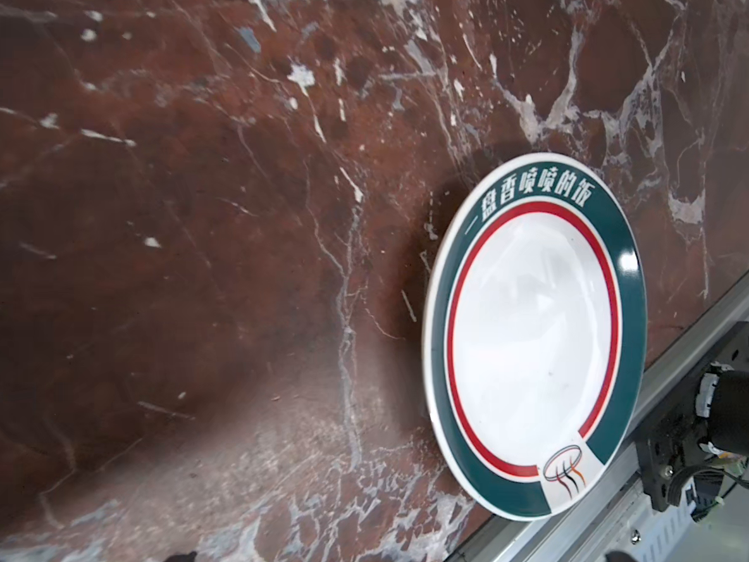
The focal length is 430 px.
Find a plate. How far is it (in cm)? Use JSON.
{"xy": [534, 314], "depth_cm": 24.4}
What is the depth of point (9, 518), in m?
0.12
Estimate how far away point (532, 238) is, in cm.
23.8
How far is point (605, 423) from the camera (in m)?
0.27
